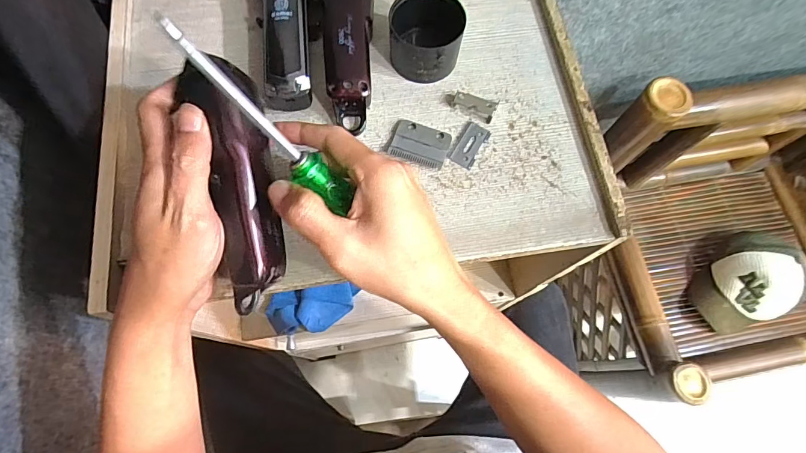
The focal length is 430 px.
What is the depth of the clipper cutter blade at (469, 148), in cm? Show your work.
Endpoints: (480, 125), (457, 164)
Physical size ≈ 3.7 cm
Size in pixels = sqrt((480 - 457)^2 + (164 - 125)^2) = 45 px
Depth = focal length * physical size / size in pixels = 430 * 3.7 / 45 = 35.4 cm
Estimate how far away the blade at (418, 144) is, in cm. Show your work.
Endpoints: (391, 135), (448, 154)
Physical size ≈ 4.9 cm
Size in pixels = sqrt((448 - 391)^2 + (154 - 135)^2) = 60 px
Depth = focal length * physical size / size in pixels = 430 * 4.9 / 60 = 35.1 cm
